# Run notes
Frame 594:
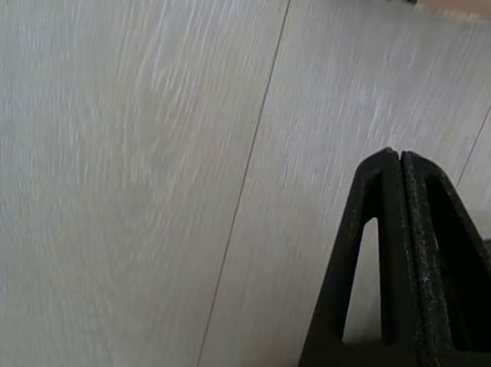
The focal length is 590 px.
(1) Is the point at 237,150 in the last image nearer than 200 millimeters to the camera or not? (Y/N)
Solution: N
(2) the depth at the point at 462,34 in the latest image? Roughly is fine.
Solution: It's 408 millimeters away.
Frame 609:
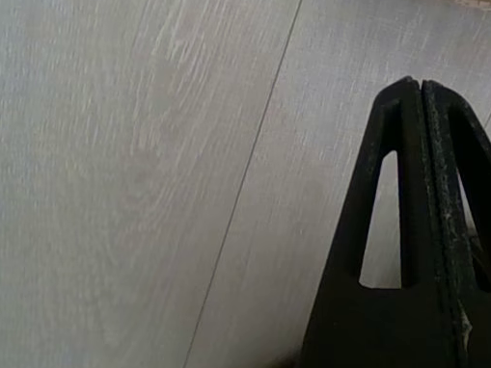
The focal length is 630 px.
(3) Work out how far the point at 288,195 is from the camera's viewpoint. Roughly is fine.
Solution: 479 millimeters, roughly.
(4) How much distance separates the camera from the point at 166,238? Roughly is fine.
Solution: Roughly 475 millimeters from the viewpoint.
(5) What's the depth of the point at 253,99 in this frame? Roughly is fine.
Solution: Roughly 425 millimeters.
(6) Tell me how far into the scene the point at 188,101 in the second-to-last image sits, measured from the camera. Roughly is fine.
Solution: Estimated at 381 millimeters.
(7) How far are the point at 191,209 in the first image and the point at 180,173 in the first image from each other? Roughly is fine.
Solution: I get 31 millimeters.
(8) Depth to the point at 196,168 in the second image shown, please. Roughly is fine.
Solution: 446 millimeters or so.
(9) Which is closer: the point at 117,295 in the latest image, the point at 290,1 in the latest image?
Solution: The point at 290,1 in the latest image is nearer.
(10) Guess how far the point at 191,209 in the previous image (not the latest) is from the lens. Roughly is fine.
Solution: 426 millimeters from the camera.
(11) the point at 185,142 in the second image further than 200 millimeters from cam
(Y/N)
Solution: Y
